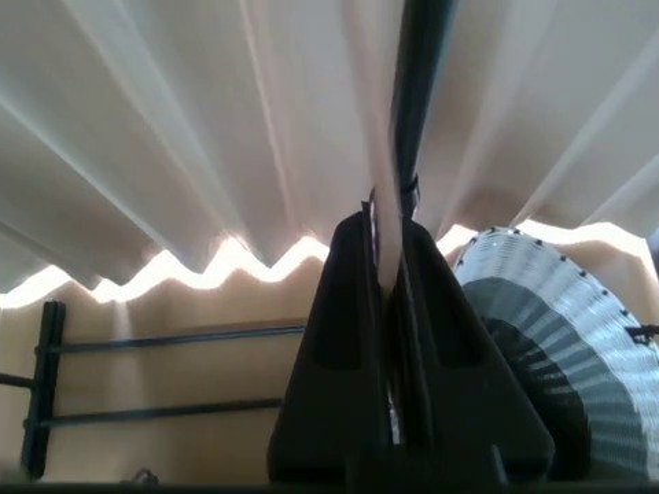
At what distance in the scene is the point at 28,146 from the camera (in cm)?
60.0

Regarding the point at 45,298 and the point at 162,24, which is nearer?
the point at 162,24

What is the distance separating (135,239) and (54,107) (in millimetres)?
459

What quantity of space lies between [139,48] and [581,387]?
0.82 m

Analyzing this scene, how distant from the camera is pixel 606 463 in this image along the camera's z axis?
0.68m

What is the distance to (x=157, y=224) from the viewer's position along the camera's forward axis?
2.740 feet

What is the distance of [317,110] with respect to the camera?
0.62 m

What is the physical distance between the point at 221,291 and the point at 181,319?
106mm

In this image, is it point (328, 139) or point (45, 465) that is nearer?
point (328, 139)

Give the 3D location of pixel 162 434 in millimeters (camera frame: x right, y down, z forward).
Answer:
(-351, 396, 940)

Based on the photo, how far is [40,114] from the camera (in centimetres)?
53.5

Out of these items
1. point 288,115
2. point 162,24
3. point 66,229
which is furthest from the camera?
point 66,229

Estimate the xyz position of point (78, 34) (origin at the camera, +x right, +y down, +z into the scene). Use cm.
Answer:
(-25.2, -21.3, 45.1)

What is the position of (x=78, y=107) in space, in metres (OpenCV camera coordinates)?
(-0.300, -0.167, 0.538)

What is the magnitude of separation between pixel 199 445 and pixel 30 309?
1.646 feet

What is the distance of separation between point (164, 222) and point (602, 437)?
84.3cm

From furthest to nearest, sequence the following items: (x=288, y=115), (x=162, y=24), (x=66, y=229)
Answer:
(x=66, y=229) > (x=288, y=115) > (x=162, y=24)

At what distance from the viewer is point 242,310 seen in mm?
1011

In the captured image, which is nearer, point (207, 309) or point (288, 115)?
point (288, 115)

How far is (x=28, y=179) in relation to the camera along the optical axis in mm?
660

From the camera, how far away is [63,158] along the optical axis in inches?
24.53

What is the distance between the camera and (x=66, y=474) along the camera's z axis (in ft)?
3.02

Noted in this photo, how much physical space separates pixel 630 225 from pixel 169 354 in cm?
111.2
